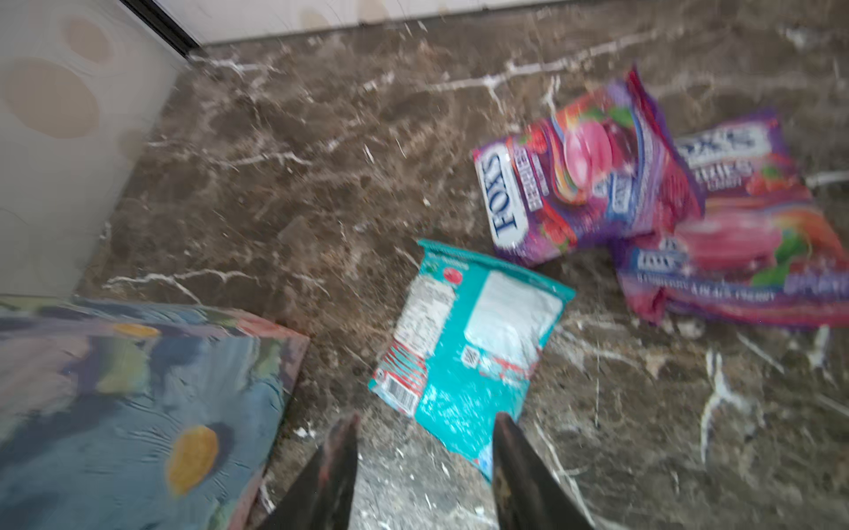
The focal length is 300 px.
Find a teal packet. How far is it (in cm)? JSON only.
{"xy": [482, 312], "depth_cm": 23.5}
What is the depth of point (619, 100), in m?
0.234
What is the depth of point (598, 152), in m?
0.229
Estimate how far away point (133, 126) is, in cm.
56.6
